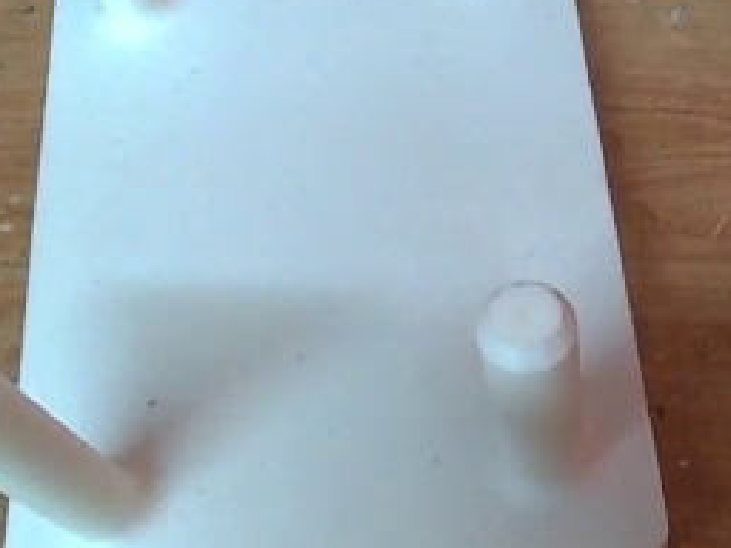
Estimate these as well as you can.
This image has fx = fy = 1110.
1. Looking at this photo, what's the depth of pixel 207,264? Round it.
9 inches
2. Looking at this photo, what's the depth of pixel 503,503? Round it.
8 inches
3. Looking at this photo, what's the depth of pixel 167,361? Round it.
9 inches
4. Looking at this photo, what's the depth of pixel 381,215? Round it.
9 inches
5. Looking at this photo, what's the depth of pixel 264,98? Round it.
10 inches
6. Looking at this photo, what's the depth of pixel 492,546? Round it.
8 inches
